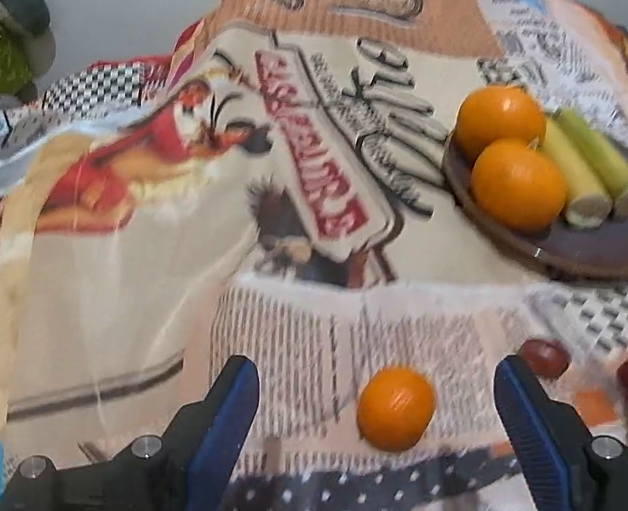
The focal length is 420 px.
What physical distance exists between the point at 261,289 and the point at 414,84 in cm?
29.7

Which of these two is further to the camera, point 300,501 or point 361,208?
point 361,208

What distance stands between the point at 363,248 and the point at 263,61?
0.252 meters

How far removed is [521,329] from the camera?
0.704 ft

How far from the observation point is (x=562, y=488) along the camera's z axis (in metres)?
0.059

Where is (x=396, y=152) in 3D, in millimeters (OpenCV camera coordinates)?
(63, -80, 315)

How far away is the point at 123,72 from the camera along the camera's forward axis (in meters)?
0.692

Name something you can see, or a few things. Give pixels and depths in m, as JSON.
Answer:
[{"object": "newspaper-print cloth", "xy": [309, 292], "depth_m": 0.239}, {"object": "dark round plate", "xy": [619, 236], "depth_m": 0.249}, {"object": "small orange", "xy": [396, 409], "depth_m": 0.167}]

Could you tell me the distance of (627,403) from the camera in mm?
175

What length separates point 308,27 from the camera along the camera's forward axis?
17.44 inches

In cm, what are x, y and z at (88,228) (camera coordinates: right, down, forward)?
(-14.4, -1.6, 24.2)

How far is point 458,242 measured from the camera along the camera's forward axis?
25.5 centimetres

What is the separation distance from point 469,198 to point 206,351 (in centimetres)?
18.6

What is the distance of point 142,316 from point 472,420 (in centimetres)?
19.1

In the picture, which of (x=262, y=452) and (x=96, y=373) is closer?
(x=262, y=452)

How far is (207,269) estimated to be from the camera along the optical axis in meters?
0.251

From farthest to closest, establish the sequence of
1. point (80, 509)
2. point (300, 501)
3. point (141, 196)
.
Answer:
1. point (141, 196)
2. point (300, 501)
3. point (80, 509)

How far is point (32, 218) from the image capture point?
0.802 ft
